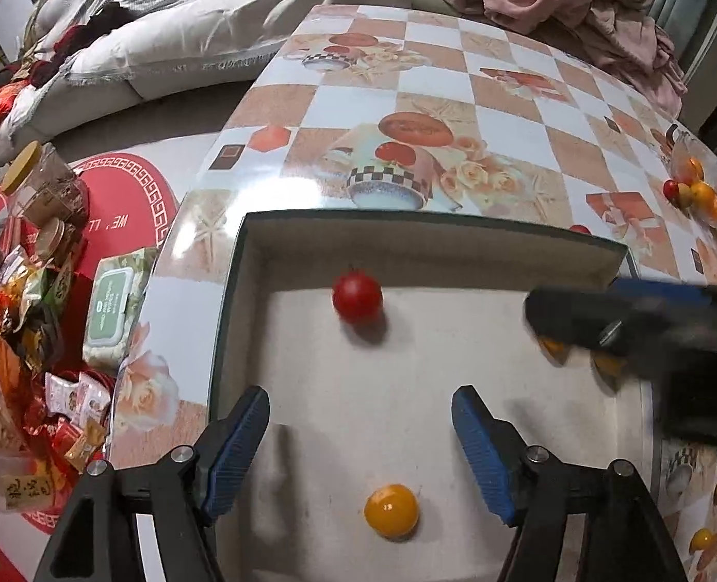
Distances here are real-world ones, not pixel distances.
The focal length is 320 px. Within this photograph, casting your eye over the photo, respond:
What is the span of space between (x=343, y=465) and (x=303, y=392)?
0.038 metres

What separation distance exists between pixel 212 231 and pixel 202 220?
0.041 feet

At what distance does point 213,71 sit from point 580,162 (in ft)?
3.476

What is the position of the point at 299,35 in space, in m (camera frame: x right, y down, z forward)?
(-0.068, -0.297, 0.276)

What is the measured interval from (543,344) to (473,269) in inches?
2.16

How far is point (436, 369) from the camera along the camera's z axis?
0.462 ft

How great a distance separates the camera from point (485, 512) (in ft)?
0.369

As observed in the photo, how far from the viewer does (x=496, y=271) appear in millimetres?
161

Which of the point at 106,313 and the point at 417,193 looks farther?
the point at 106,313

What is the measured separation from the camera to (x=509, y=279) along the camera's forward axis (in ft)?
0.523

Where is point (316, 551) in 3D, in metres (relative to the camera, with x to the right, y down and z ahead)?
(-0.019, 0.116, 0.106)

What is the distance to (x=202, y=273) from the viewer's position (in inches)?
6.38

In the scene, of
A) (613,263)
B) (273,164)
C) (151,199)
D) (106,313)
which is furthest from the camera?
(151,199)

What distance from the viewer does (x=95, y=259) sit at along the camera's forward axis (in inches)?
15.24

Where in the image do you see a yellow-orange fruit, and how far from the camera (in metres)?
(391, 511), 0.099 metres

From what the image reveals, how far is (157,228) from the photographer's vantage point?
0.405 m

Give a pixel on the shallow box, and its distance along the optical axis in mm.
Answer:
[233, 284], 125 mm

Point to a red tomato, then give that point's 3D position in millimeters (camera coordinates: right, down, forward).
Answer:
(357,297), at (-1, 3, 135)

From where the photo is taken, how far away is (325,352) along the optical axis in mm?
144

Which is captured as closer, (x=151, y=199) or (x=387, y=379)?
(x=387, y=379)
